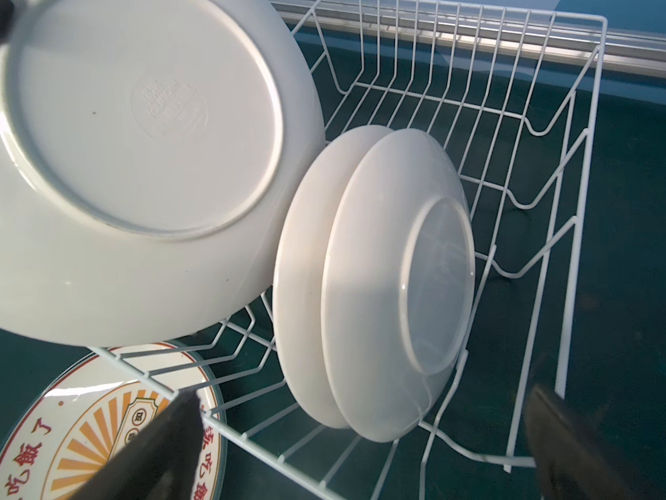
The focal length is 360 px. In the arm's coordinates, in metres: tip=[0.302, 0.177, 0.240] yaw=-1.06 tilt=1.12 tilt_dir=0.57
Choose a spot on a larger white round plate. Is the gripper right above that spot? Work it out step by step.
Larger white round plate: pixel (397, 276)
Where the gripper would land: (390, 461)
Error right in the image ~ 0.016 m
Error up in the image ~ 0.074 m
Image right, in the arm's axes = (cos(yaw), sin(yaw)) = (cos(-1.06), sin(-1.06)) = (0.489, -0.872)
Image up, in the arm's axes = (-sin(yaw), cos(yaw)) = (0.872, 0.489)
Move = error right * image right + error up * image up = 0.016 * (0.489, -0.872) + 0.074 * (0.872, 0.489) = (0.072, 0.022) m
Target = tip + move = (0.302, 0.177) + (0.072, 0.022) = (0.374, 0.199) m
Length of the move = sqrt(0.072**2 + 0.022**2) = 0.075 m
Lined up (within 0.02 m)? 0.075 >= 0.02, so no
